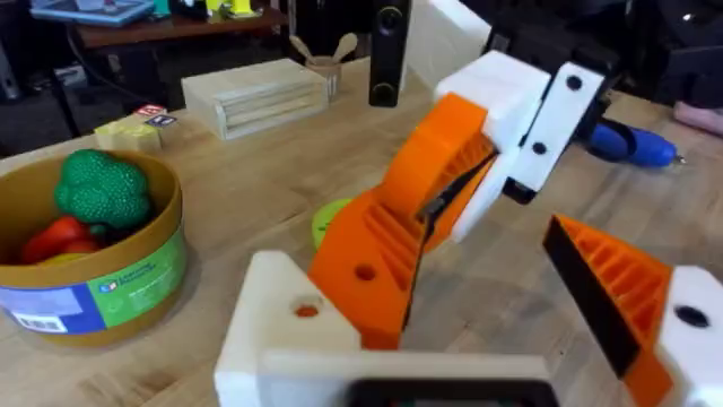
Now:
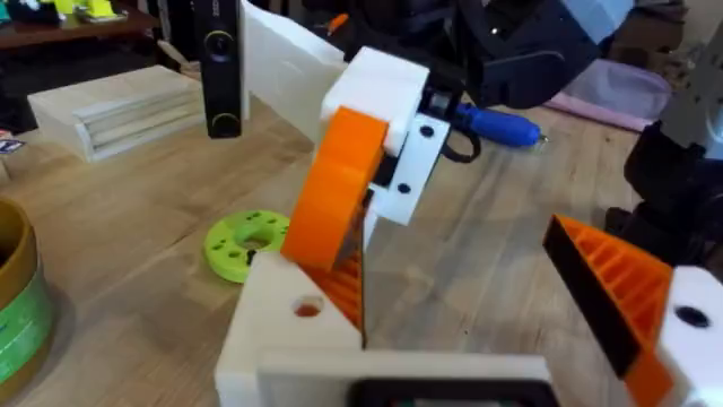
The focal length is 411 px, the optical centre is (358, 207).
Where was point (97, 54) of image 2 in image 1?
[231, 47]
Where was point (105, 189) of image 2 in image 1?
[233, 165]
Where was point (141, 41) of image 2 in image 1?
[269, 37]
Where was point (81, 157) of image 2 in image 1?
[217, 135]
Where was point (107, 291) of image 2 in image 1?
[227, 253]
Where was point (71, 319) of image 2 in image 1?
[197, 272]
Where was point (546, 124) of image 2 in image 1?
[684, 145]
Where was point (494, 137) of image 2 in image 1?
[616, 153]
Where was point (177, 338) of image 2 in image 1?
hidden
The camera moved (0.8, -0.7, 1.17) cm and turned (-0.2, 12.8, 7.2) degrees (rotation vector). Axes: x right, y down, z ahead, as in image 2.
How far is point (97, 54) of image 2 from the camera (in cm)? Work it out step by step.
Same point in image 1: (231, 47)
Lens distortion: small
With the camera's turn undone = (231, 47) rotated by (0.2, -12.8, -7.2) degrees = (99, 53)
Parallax in x = 99 − 97 = 2 px, too small to triangulate
Depth ≈ 296.1 cm
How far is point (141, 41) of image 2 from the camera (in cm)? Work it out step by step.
Same point in image 1: (269, 37)
Lens distortion: small
With the camera's turn undone = (269, 37) rotated by (0.2, -12.8, -7.2) degrees = (143, 40)
Parallax in x = 143 − 141 = 2 px, too small to triangulate
Depth ≈ 319.9 cm
